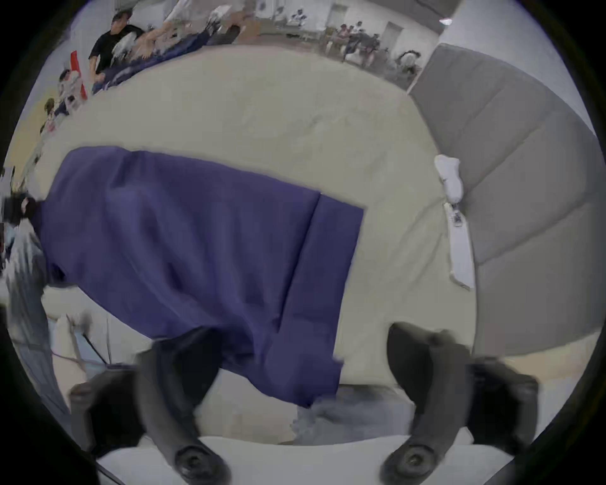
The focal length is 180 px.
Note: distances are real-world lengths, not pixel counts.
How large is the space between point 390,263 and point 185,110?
0.425 m

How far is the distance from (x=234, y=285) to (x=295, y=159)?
17.2 centimetres

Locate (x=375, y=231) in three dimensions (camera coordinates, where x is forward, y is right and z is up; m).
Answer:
(0.207, 0.088, 0.014)

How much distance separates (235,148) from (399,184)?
251 millimetres

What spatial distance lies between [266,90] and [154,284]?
400mm

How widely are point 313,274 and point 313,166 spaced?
0.463 feet

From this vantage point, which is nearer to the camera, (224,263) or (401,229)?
(224,263)

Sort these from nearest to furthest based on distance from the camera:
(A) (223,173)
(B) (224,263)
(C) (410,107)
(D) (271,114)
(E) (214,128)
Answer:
(B) (224,263), (A) (223,173), (E) (214,128), (D) (271,114), (C) (410,107)

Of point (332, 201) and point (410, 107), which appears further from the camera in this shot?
point (410, 107)

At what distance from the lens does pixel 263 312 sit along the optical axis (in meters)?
0.148

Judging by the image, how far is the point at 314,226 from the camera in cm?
19.0

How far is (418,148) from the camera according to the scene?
1.068ft

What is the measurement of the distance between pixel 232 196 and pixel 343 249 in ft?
0.433

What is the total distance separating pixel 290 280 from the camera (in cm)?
16.7

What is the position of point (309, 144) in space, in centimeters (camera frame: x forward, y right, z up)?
(23.8, 0.9, 14.4)

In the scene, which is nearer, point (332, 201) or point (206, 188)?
point (206, 188)

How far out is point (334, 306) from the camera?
16.7 centimetres

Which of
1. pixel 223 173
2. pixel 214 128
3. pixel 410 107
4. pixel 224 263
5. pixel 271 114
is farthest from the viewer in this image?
pixel 410 107

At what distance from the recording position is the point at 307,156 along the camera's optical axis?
8.96 inches

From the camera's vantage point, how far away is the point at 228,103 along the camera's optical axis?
0.817 feet

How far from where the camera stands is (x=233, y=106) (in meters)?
0.247

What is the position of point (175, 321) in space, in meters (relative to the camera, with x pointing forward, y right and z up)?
(0.129, -0.118, -0.072)

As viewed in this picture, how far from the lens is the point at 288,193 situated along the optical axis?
0.646ft
